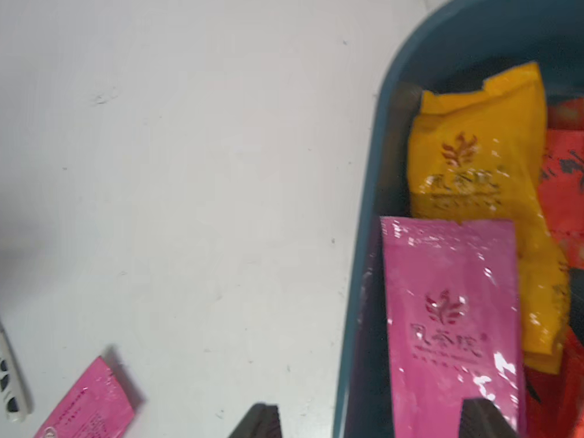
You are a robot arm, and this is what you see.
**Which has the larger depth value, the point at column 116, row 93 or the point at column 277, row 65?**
point at column 116, row 93

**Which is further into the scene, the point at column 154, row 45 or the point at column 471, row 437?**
point at column 154, row 45

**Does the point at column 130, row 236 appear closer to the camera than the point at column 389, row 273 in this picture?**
no

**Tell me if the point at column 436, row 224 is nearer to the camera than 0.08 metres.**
no

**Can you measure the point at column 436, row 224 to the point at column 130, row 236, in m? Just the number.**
0.240

